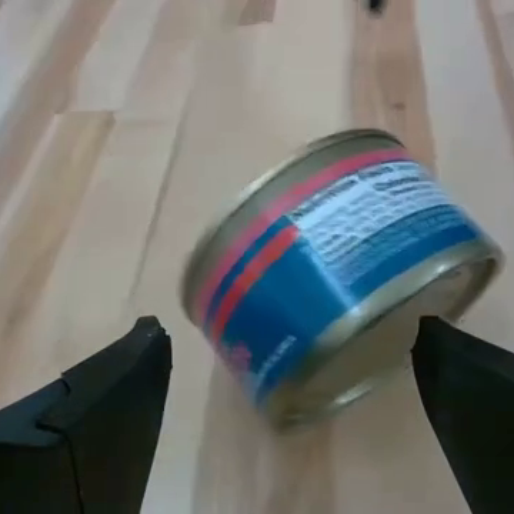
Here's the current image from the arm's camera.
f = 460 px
TCP correction for the blue-and-red labelled tin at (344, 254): right 1 cm, up 2 cm
